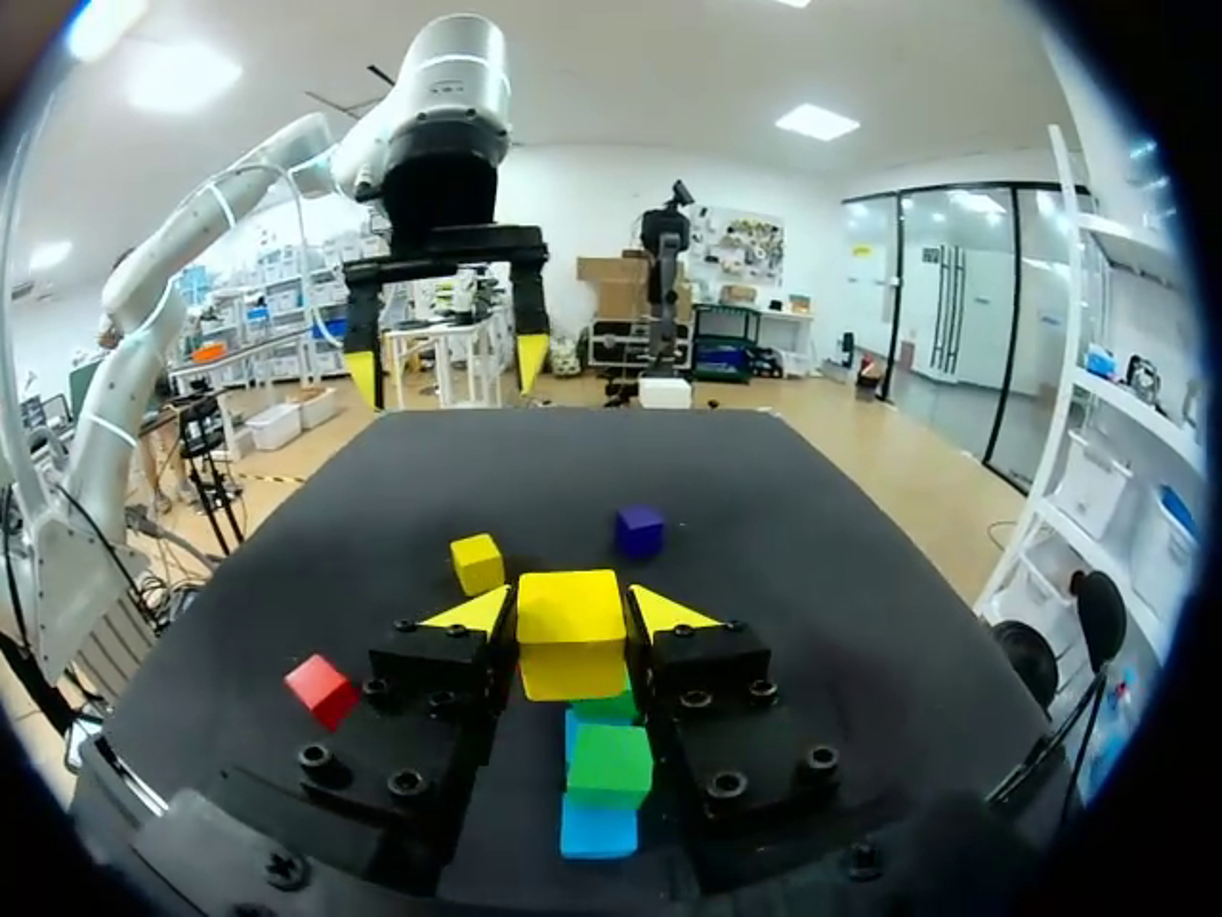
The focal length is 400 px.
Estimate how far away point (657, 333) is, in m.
2.46
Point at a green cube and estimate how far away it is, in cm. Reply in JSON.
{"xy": [613, 759], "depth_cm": 11.4}
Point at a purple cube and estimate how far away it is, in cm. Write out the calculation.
Location: (638, 524)
Edges: (640, 507), (640, 558)
Size in the image = 558 - 507 = 51 px
True size ≈ 4.3 cm
Depth = focal length · true size / size in the image = 400 · 4.3 / 51 = 33.7 cm
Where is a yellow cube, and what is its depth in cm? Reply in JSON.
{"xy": [478, 558], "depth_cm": 27.1}
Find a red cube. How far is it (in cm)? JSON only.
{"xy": [319, 686], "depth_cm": 15.2}
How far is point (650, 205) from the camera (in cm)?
372.0
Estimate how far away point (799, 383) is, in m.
3.85
